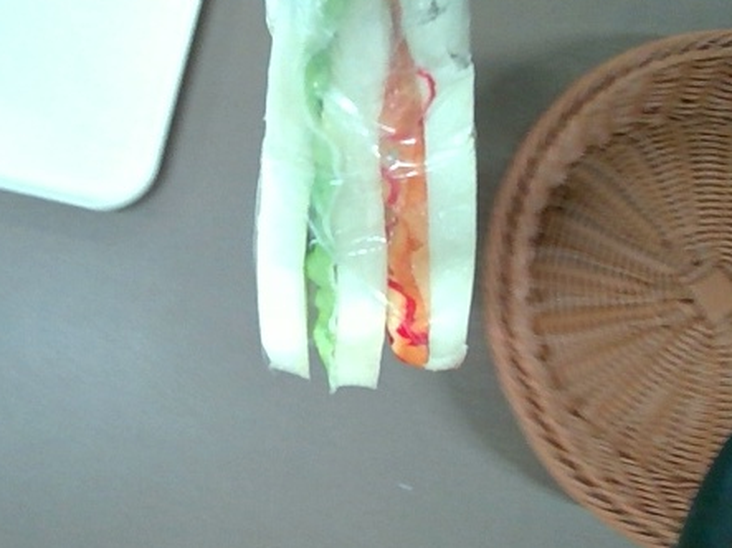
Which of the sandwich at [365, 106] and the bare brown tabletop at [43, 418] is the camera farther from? bare brown tabletop
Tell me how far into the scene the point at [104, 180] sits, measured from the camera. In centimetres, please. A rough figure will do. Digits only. 38
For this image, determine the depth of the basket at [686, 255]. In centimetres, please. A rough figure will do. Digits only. 40
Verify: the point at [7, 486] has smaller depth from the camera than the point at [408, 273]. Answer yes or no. no
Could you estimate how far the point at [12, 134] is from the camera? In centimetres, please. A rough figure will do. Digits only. 38
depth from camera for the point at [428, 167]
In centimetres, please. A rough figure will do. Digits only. 13
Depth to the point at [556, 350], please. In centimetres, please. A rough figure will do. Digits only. 39
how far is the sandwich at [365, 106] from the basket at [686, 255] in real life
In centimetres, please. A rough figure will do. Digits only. 33
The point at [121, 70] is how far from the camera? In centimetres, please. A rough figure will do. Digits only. 38
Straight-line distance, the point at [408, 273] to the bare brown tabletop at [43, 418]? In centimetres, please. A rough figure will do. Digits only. 32
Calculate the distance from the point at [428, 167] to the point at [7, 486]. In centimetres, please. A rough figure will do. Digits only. 36
